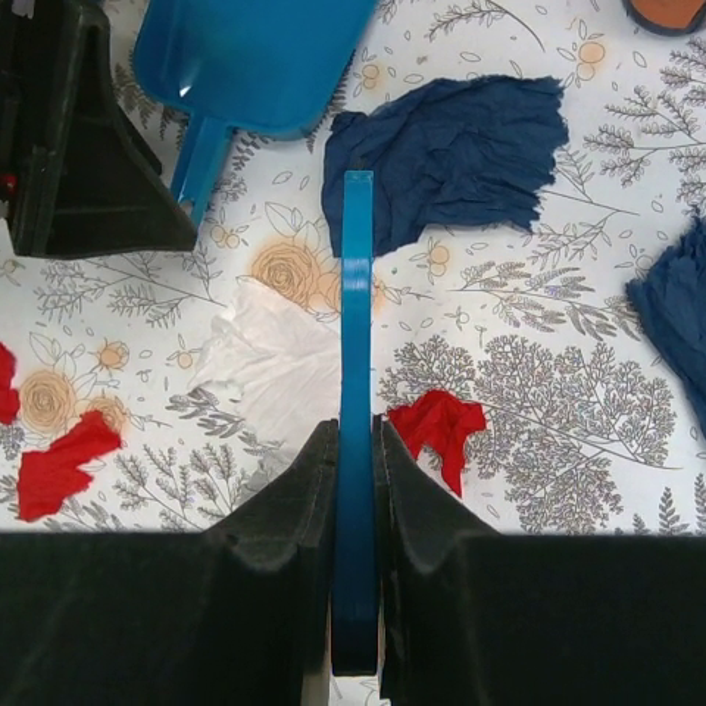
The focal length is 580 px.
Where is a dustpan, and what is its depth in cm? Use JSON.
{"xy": [249, 65], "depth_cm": 32.8}
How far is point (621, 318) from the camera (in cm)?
30.1
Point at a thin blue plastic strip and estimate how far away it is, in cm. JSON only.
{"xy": [356, 577], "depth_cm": 11.1}
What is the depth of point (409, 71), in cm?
31.5
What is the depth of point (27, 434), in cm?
36.2
